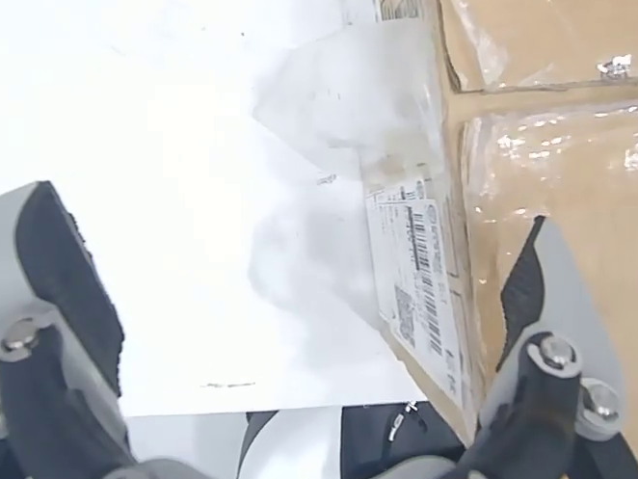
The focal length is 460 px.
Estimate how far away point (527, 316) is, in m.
0.098
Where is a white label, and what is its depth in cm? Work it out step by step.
Position in the image: (413, 272)
Endpoints: (398, 185), (426, 372)
Apparent size = √((426 - 398)² + (372 - 185)²) = 189 px
Physical size ≈ 8.5 cm
Distance from the camera = focal length × physical size / apparent size = 460 × 8.5 / 189 = 20.7 cm
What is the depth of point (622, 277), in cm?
14.2
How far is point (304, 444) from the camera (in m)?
0.598
